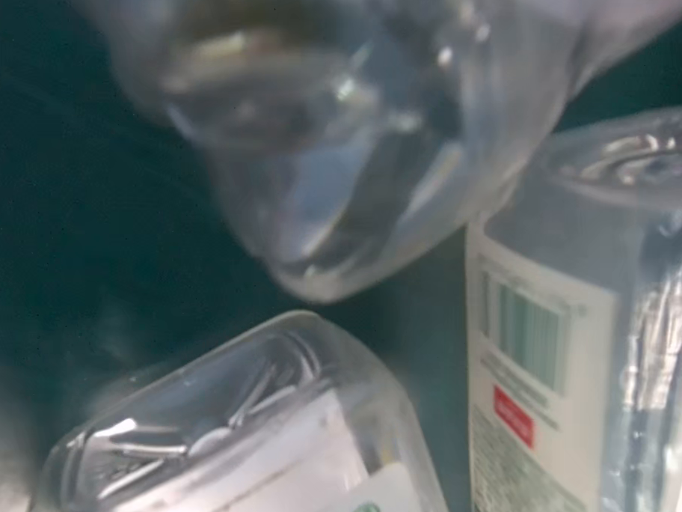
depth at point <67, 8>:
8 centimetres.
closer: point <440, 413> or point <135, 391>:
Point <135, 391>.
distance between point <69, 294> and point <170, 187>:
3 centimetres.
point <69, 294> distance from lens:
9 centimetres.
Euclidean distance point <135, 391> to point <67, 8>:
6 centimetres.
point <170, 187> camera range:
9 centimetres.
